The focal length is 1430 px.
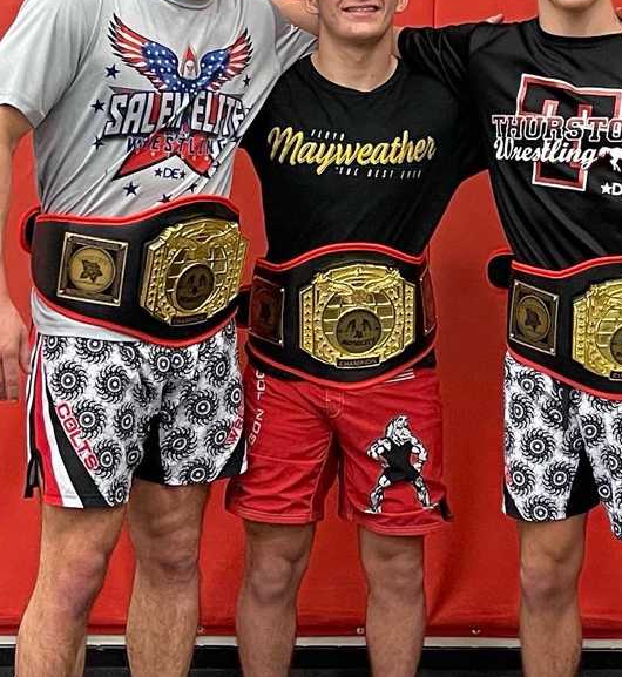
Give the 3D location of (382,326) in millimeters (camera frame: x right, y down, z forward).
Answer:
(120, -20, 2405)

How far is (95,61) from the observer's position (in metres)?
2.12

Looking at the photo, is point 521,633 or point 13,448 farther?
point 13,448

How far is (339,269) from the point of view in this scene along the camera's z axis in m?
2.38

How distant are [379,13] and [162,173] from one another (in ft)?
1.48

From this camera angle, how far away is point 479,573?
303 centimetres

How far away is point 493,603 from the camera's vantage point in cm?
304

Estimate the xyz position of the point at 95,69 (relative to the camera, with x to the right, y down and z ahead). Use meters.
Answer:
(-0.32, -0.40, 2.13)

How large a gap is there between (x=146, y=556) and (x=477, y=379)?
900mm

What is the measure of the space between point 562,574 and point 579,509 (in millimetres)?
120

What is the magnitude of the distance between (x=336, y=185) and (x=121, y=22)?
0.45m

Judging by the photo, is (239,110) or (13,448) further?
(13,448)

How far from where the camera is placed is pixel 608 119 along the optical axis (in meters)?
2.23

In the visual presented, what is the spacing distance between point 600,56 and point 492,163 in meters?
0.25

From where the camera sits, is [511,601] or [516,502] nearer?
[516,502]

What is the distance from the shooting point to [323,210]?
238 centimetres

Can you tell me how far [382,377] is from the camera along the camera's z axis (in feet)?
7.94

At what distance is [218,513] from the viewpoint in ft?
9.98

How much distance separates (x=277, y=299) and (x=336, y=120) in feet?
1.04

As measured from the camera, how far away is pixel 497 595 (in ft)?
9.96

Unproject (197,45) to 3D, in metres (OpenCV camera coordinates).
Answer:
(-0.17, -0.45, 2.22)
